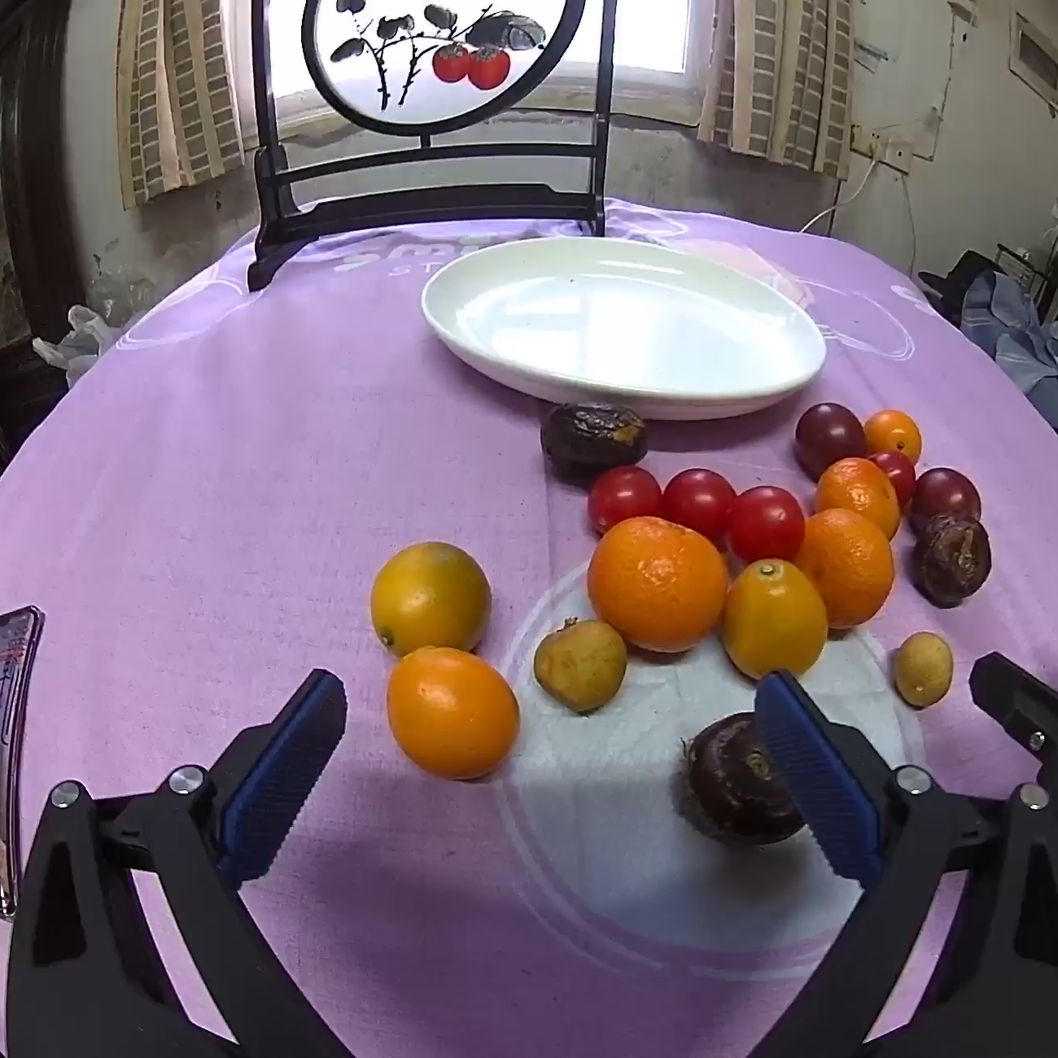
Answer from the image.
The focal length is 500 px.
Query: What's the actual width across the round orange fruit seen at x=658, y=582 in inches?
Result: around 2 inches
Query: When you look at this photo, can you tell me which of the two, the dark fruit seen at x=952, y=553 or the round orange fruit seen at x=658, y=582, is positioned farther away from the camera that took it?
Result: the dark fruit
